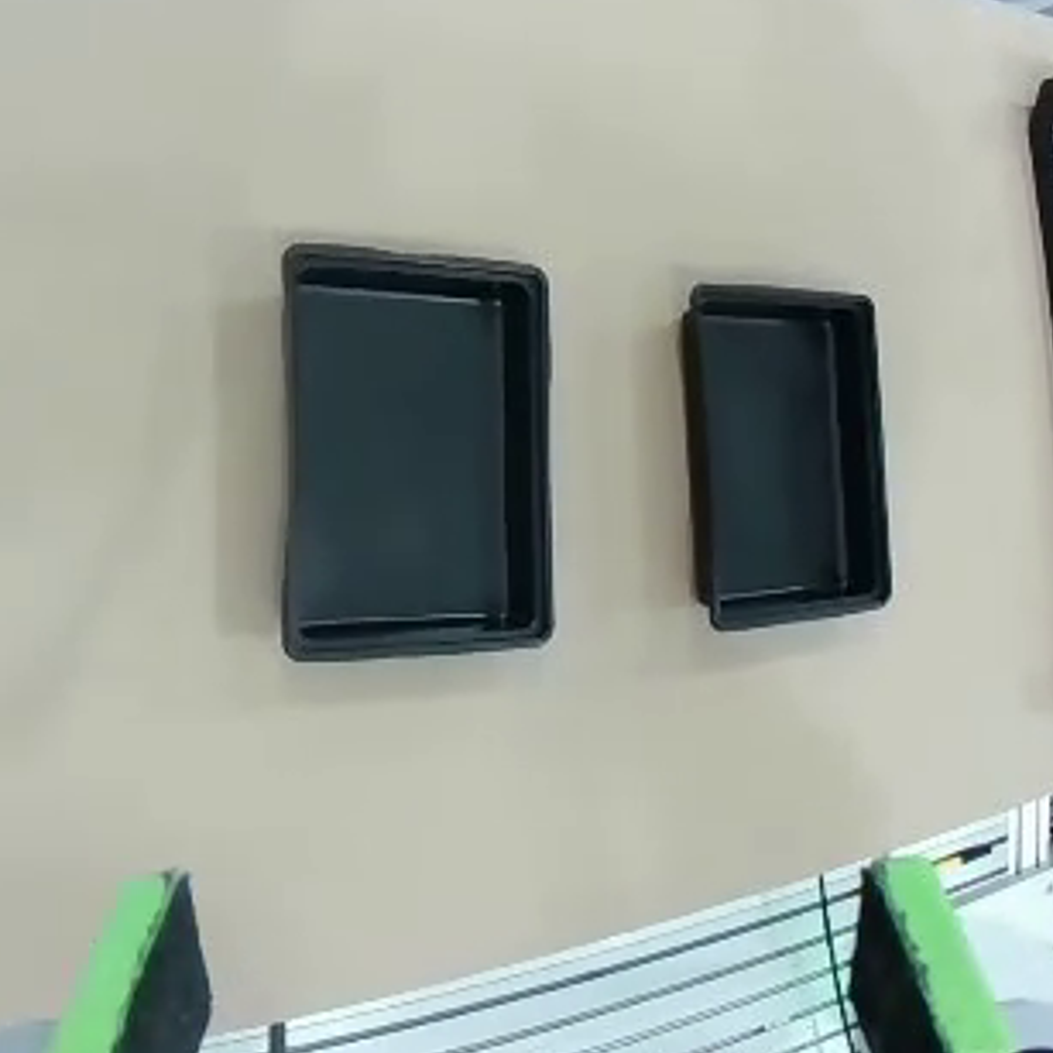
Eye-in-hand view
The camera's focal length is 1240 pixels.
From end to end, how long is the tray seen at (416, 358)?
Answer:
0.188 m.
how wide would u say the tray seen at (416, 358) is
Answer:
0.127 m.
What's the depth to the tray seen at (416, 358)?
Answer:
0.609 m.
